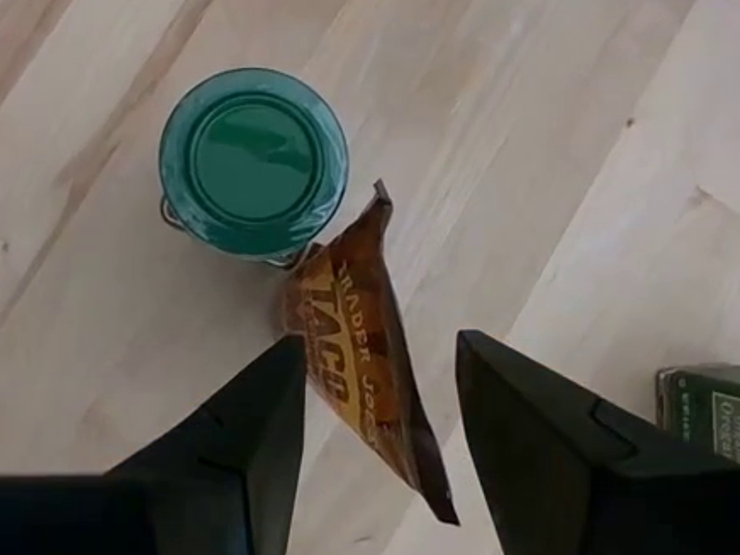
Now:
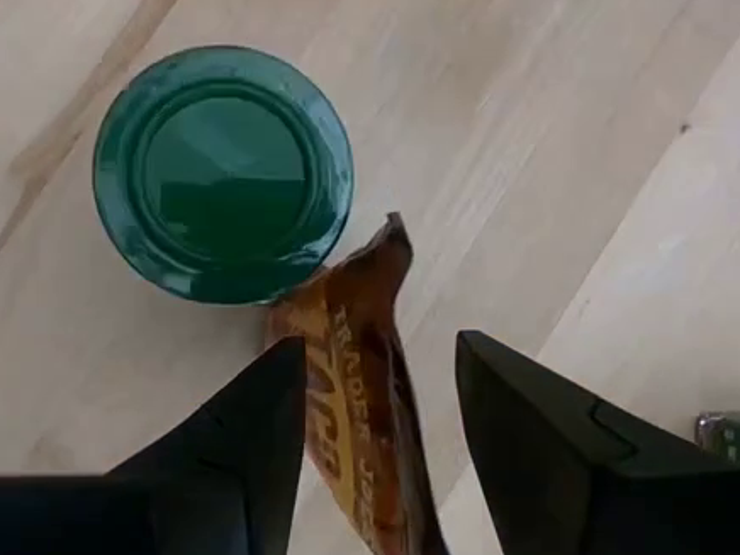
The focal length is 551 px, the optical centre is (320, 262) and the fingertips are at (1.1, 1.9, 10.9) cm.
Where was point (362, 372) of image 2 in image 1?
[361, 308]
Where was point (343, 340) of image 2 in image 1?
[346, 286]
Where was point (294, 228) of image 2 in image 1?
[305, 198]
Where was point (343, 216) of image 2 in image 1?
[341, 188]
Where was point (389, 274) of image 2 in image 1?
[378, 226]
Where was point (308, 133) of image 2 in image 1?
[313, 127]
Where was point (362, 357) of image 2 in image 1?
[360, 296]
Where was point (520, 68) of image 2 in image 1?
[485, 79]
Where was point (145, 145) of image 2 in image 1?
[196, 143]
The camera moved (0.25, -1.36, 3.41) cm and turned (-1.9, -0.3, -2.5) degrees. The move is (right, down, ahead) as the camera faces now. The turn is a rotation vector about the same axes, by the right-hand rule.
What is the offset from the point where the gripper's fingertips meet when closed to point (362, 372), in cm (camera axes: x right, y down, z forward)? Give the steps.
In image 1: (361, 308)
Lens distortion: small
With the camera's turn undone = (361, 308) rotated by (1.9, 0.3, 2.5) degrees = (362, 291)
Disparity in y = 291 - 372 = -81 px
Pixels from centre = 291 - 262 = 29 px
Depth = (focal length * move down - pixels from centre * move ahead) / disparity = (551 * (-1.36) - 29 * 3.41) / (-81) = (-749.36 - 98.89) / (-81) = -848.25 / (-81) = 10.5 cm
Right of the camera = (x - centre x) * depth / focal length = (362 - 320) * 10.5 / 551 = 0.8 cm
Down from the camera = (y - centre y) * depth / focal length = (372 - 262) * 10.5 / 551 = 2.1 cm
From the fingertips = (right, down, depth) - fingertips = (0.8, 2.1, 10.5) - (1.1, 1.9, 10.9) = (-0.3, 0.2, -0.4) cm
Between the fingers? yes
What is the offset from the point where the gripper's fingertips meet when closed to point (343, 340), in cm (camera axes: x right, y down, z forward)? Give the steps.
In image 1: (346, 286)
Lens distortion: small
With the camera's turn undone = (346, 286) rotated by (1.9, 0.3, 2.5) degrees = (348, 269)
Disparity in y = 269 - 340 = -71 px
Pixels from centre = 269 - 262 = 7 px
Depth = (focal length * move down - pixels from centre * move ahead) / disparity = (551 * (-1.36) - 7 * 3.41) / (-71) = (-749.36 - 23.87) / (-71) = -773.23 / (-71) = 10.9 cm
Right of the camera = (x - centre x) * depth / focal length = (343 - 320) * 10.9 / 551 = 0.5 cm
Down from the camera = (y - centre y) * depth / focal length = (340 - 262) * 10.9 / 551 = 1.5 cm
From the fingertips = (right, down, depth) - fingertips = (0.5, 1.5, 10.9) - (1.1, 1.9, 10.9) = (-0.6, -0.4, 0.0) cm
Between the fingers? yes
